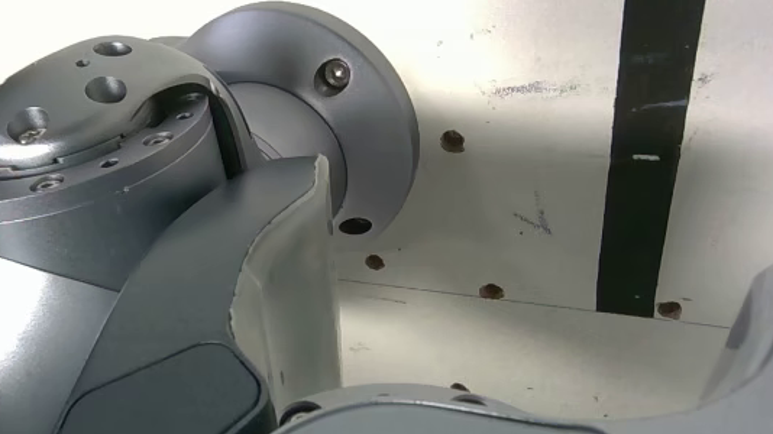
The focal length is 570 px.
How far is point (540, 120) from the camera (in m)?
0.190
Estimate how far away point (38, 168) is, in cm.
10.9
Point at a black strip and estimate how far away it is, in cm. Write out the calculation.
Pixel: (652, 113)
Edges: (617, 81), (689, 93)
Apparent span = sqrt((689 - 617)^2 + (93 - 81)^2) = 73 px
Actual span ≈ 2.1 cm
Depth = focal length * actual span / apparent span = 570 * 2.1 / 73 = 16.4 cm
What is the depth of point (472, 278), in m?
0.237
